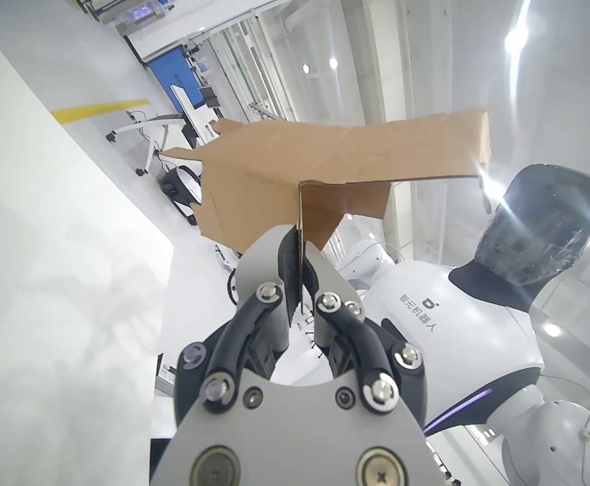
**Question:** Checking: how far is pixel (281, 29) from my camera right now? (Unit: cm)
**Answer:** about 475.6 cm

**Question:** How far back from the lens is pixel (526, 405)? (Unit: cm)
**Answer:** about 28.2 cm

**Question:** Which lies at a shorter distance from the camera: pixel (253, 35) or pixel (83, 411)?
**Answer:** pixel (83, 411)

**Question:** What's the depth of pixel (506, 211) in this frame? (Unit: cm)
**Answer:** about 38.4 cm

